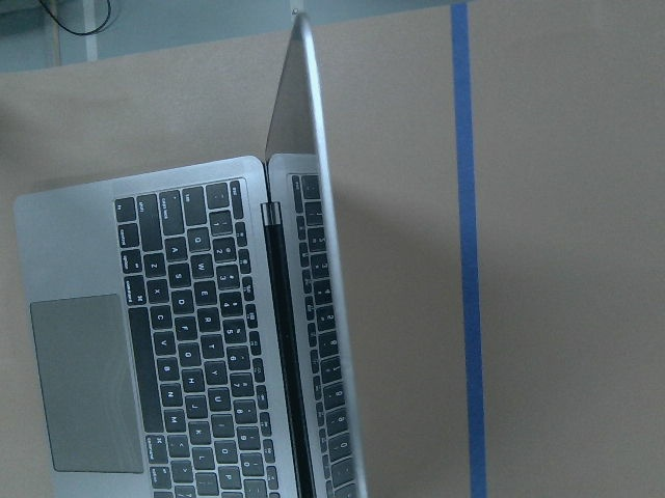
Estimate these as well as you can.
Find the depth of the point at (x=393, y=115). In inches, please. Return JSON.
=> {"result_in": 12.5}
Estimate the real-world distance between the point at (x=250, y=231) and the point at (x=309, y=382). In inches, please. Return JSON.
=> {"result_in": 4.4}
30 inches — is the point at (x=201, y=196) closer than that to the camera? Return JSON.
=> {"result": true}
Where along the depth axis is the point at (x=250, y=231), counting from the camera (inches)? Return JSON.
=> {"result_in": 13.1}
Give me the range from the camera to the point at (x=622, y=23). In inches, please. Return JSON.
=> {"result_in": 11.0}
